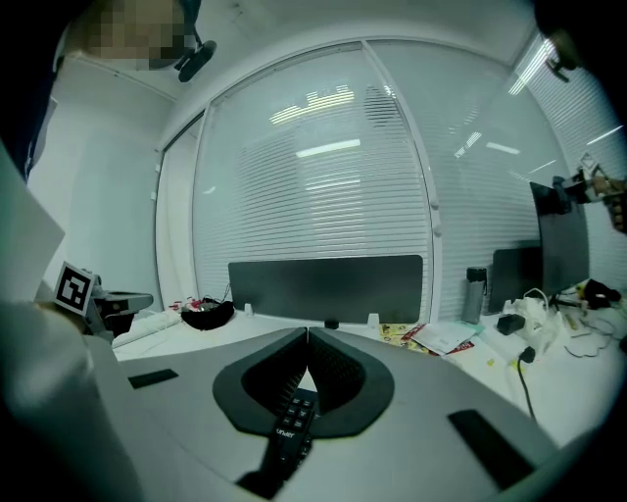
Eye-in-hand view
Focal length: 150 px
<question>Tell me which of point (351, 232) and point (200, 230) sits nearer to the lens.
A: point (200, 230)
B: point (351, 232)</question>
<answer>B</answer>
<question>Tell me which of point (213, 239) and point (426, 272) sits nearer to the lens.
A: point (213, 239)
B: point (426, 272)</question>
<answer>B</answer>
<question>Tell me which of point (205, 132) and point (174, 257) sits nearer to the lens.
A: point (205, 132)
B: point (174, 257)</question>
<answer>A</answer>
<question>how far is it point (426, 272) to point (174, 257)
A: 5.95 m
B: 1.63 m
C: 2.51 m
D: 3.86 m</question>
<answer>B</answer>
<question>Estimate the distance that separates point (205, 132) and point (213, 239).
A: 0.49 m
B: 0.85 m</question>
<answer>B</answer>
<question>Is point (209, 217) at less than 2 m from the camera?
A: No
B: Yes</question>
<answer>B</answer>
